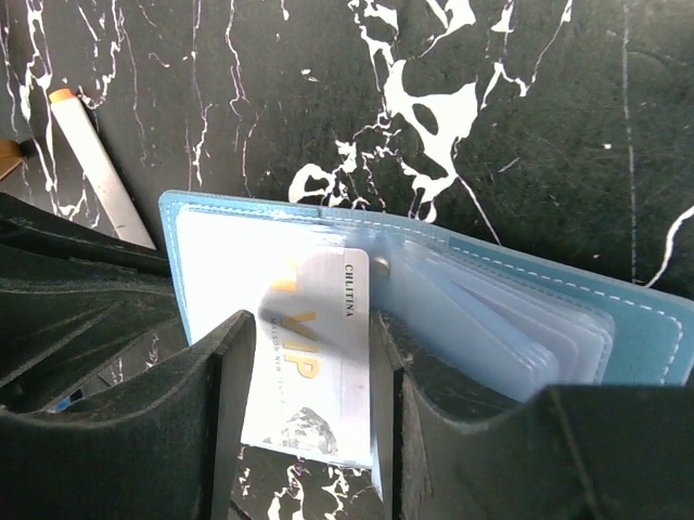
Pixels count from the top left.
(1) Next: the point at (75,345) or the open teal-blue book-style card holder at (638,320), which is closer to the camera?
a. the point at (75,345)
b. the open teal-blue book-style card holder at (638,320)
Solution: b
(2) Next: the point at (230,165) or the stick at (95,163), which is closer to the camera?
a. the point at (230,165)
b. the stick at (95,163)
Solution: a
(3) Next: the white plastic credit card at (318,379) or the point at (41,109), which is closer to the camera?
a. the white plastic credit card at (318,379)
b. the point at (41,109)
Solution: a
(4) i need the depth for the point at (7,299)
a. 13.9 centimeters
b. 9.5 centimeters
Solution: a
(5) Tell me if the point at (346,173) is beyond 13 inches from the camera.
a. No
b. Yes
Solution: a
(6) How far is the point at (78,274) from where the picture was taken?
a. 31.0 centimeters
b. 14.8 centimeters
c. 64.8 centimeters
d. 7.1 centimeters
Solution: b
